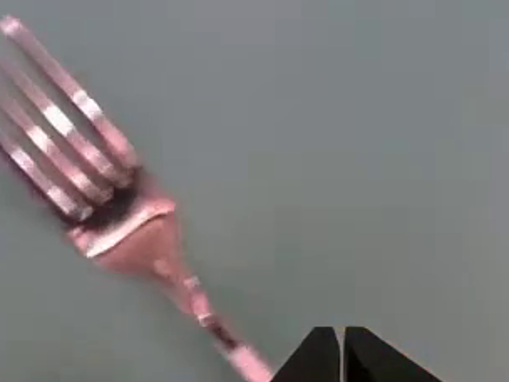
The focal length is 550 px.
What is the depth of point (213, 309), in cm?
14.6
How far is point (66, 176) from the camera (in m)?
0.142
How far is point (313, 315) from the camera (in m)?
0.151
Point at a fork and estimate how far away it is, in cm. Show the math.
Pixel: (113, 206)
Edge pixels: (76, 245), (153, 181)
Span in the image = √((153 − 76)² + (245 − 181)²) = 100 px
Physical span ≈ 2.6 cm
Depth = focal length × physical span ÷ span in the image = 550 × 2.6 ÷ 100 = 14.3 cm
